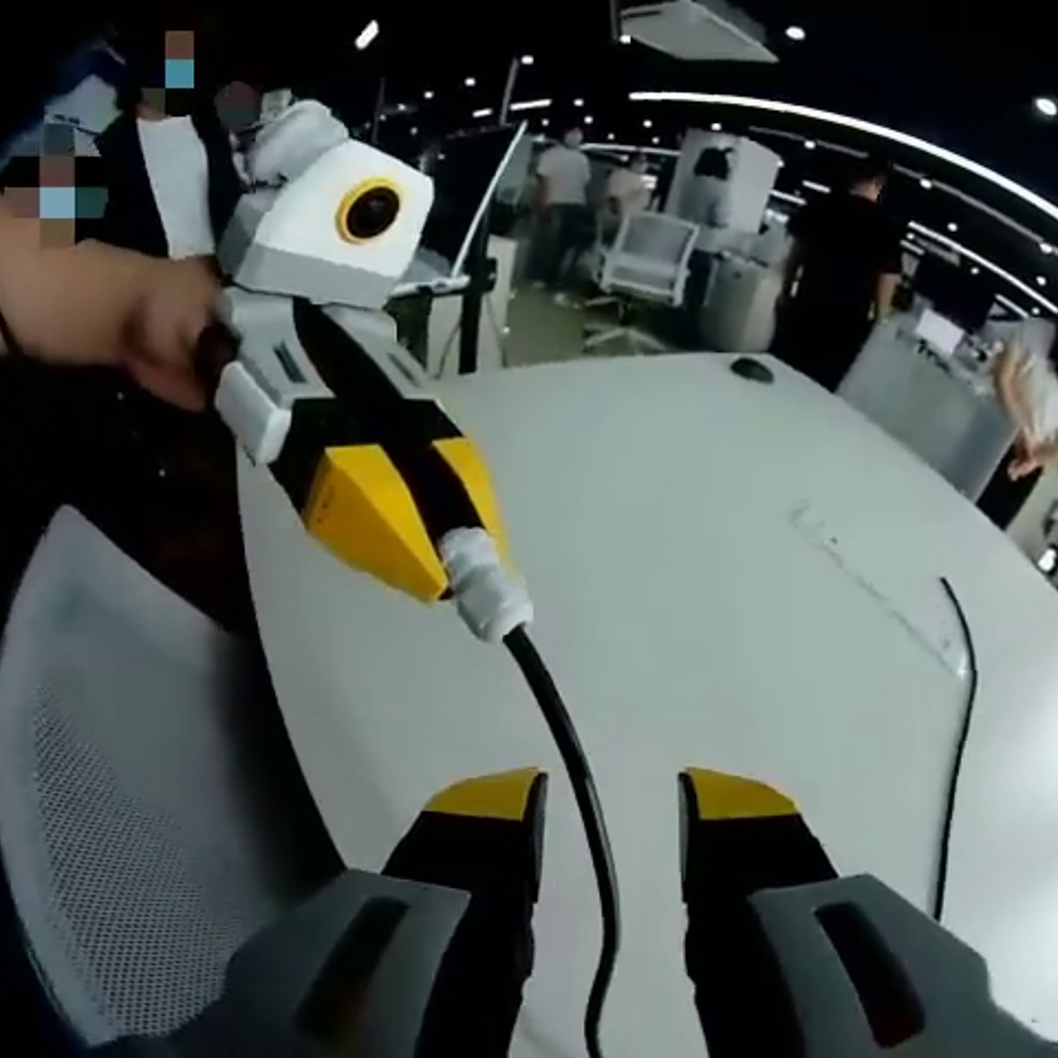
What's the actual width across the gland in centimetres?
1.8 cm
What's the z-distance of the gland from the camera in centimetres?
12.1 cm
